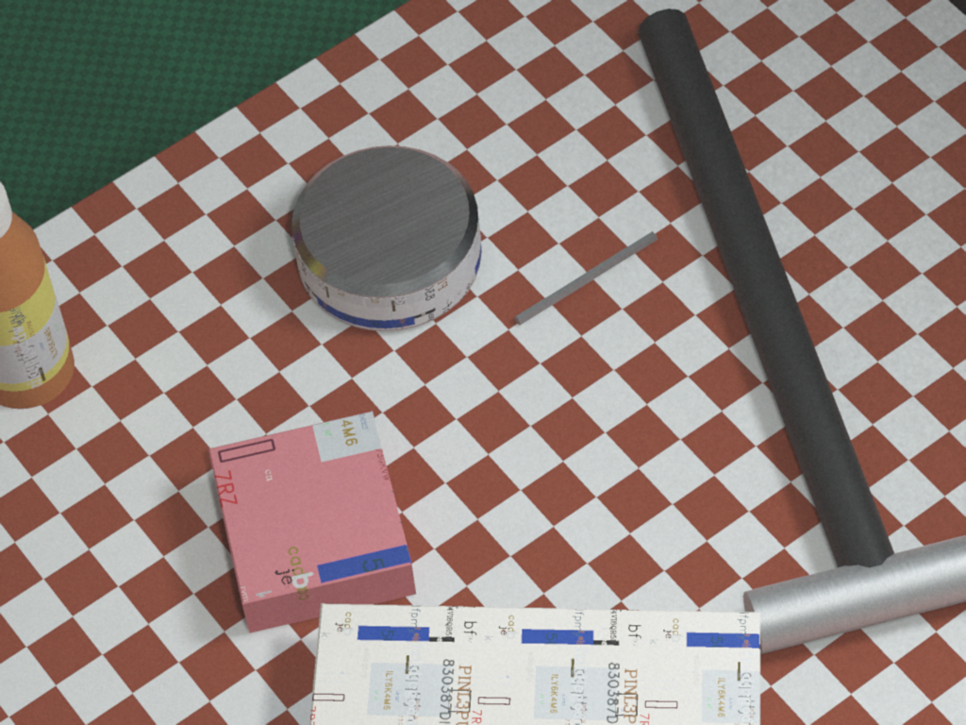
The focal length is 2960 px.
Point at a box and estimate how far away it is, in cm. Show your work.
Pixel: (311, 521)
Opposite edges: (228, 541), (395, 501)
Size in pixels = sqrt((395 - 228)**2 + (541 - 501)**2) = 172 px
True size ~ 7.3 cm
Depth = focal length * true size / size in pixels = 2960 * 7.3 / 172 = 125.6 cm
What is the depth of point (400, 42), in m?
1.441
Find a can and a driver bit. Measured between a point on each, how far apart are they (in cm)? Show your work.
Can: at (387, 238), depth ~ 133.4 cm
Driver bit: at (586, 278), depth ~ 135.3 cm
Difference across the image ~ 9.2 cm
Depth difference = 135.3 - 133.4 = 1.9 cm
Distance = sqrt(difference across the image**2 + depth difference**2) = sqrt(9.2**2 + 1.9**2) = 9.4 cm
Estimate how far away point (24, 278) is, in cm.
126.5
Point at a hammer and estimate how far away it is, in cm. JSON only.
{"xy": [794, 385], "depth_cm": 129.1}
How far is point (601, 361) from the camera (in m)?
1.333
